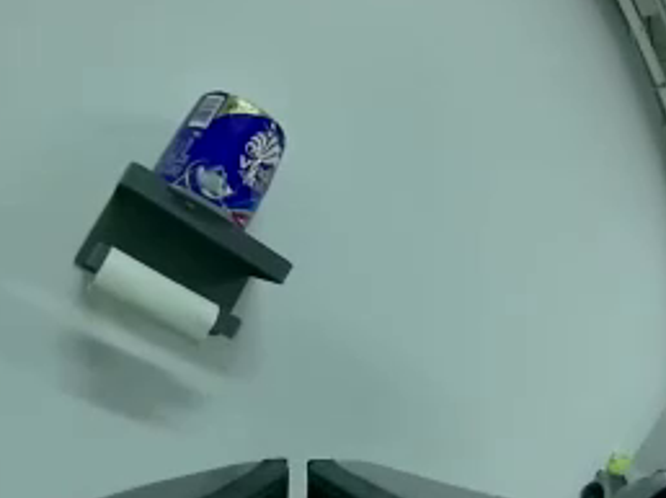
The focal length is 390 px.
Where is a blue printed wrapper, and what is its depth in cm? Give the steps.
Pixel: (223, 156)
Endpoints: (181, 127), (270, 180)
Apparent span = √((270 − 181)² + (180 − 127)²) = 104 px
True span ≈ 8.9 cm
Distance = focal length × true span / apparent span = 390 × 8.9 / 104 = 33.4 cm
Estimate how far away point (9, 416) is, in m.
0.316
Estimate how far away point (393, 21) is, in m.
0.518
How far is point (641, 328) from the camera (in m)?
1.267
